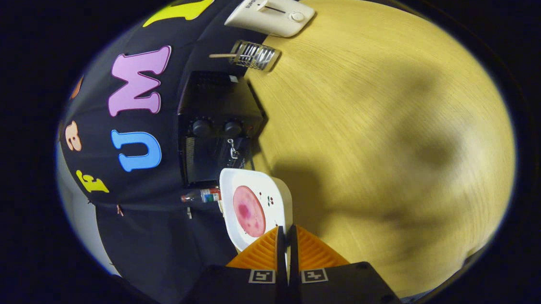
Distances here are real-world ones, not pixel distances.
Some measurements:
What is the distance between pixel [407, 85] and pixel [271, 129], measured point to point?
approx. 258 mm

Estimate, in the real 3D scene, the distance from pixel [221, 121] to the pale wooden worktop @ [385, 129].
approx. 268 mm

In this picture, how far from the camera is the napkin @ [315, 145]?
I'd need a view that shows the napkin, and this one doesn't.

